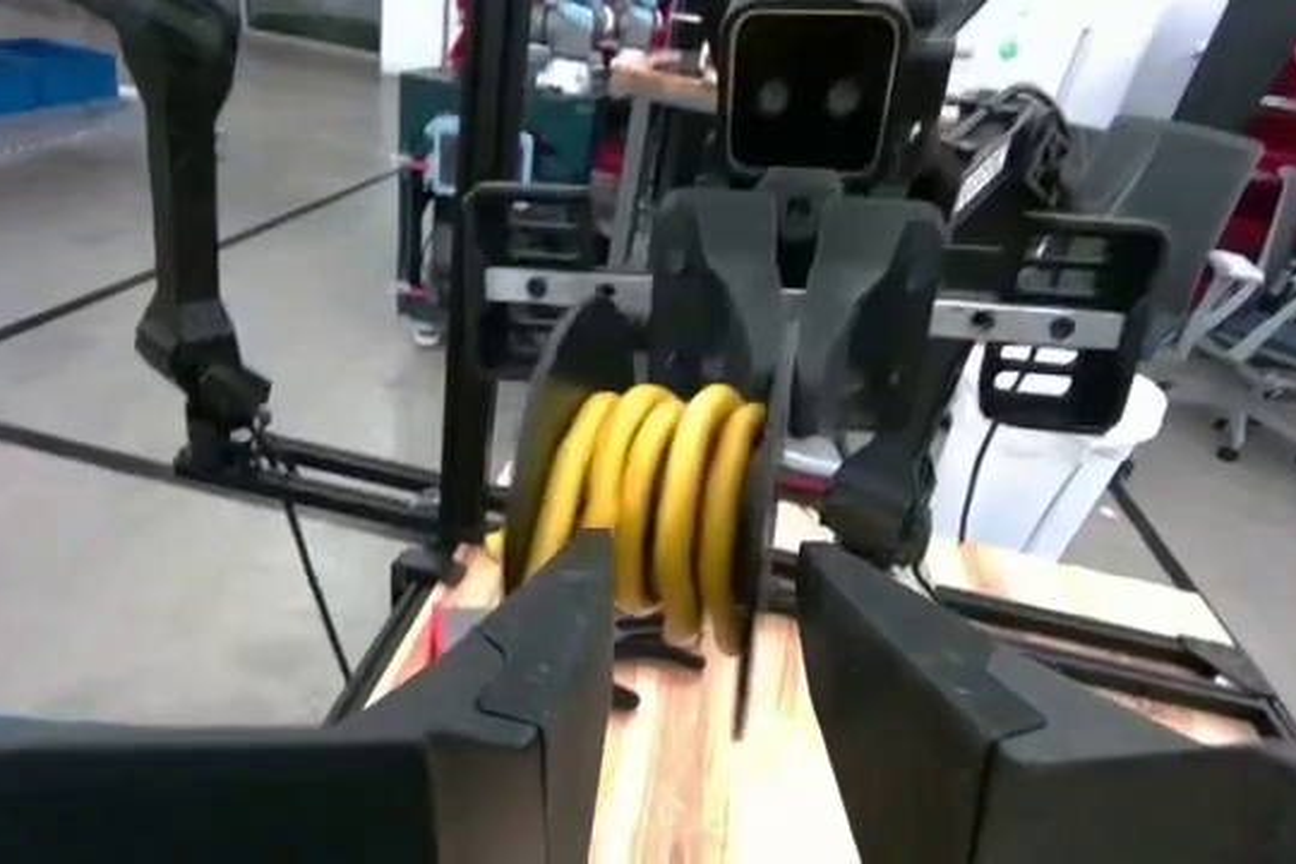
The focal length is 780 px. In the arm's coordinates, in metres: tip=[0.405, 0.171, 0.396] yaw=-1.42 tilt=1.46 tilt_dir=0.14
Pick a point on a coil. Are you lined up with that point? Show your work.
Coil: at (646, 490)
Spot straight below the gripper: (712, 568)
Error right in the picture ≈ -0.010 m
Error up in the picture ≈ 0.006 m
Picture right, in the arm's axes = (cos(yaw), sin(yaw)) = (cos(-1.42), sin(-1.42)) = (0.150, -0.989)
Picture up, in the arm's axes = (-sin(yaw), cos(yaw)) = (0.989, 0.150)
Move = error right * picture right + error up * picture up = -0.010 * (0.150, -0.989) + 0.006 * (0.989, 0.150) = (0.004, 0.011) m
Target = tip + move = (0.405, 0.171) + (0.004, 0.011) = (0.409, 0.182) m
Distance to move = sqrt(0.004^2 + 0.011^2) = 0.012 m
Lined up (within 0.02 m)? 0.012 < 0.02, so yes
